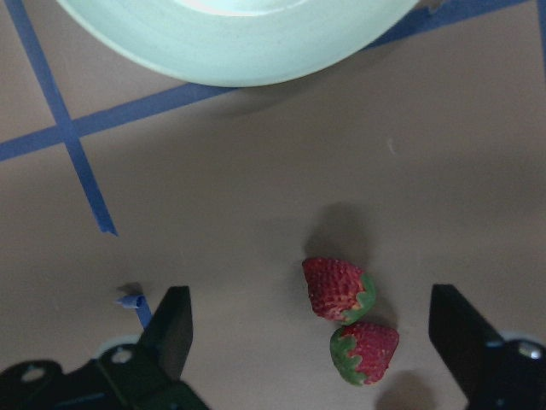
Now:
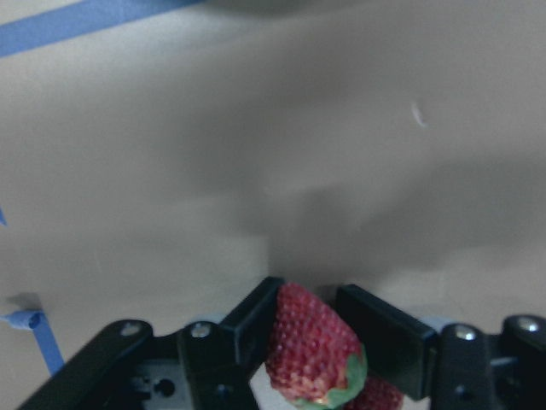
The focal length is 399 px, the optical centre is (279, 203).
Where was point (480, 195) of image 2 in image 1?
[435, 195]
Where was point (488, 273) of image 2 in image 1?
[446, 246]
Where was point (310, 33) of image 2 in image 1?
[318, 101]
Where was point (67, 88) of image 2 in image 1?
[160, 143]
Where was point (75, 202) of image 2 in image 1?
[166, 217]
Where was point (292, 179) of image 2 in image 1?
[312, 193]
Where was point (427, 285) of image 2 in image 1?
[407, 257]
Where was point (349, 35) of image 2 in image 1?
[343, 101]
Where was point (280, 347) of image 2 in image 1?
moved
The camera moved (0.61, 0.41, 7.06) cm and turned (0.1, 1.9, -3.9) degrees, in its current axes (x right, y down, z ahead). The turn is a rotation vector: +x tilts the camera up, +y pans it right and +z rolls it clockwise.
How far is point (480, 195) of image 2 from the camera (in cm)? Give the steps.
In image 1: (435, 195)
Lens distortion: small
Corrected for the turn = (435, 195) rotated by (-0.1, -1.9, 3.9) degrees = (420, 206)
Disparity in x = 420 - 480 = -60 px
Pixels from centre = 420 - 279 = 141 px
Depth = (focal length · move right - pixels from centre · move ahead) / disparity = (399 · 0.61 - 141 · 7.06) / (-60) = (243.39 - 995.46) / (-60) = -752.07 / (-60) = 12.5 cm
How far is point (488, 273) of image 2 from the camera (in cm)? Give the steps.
In image 1: (446, 246)
Lens distortion: small
Corrected for the turn = (446, 246) rotated by (-0.1, -1.9, 3.9) degrees = (427, 257)
Disparity in x = 427 - 488 = -61 px
Pixels from centre = 427 - 279 = 148 px
Depth = (focal length · move right - pixels from centre · move ahead) / disparity = (399 · 0.61 - 148 · 7.06) / (-61) = (243.39 - 1044.88) / (-61) = -801.49 / (-61) = 13.1 cm
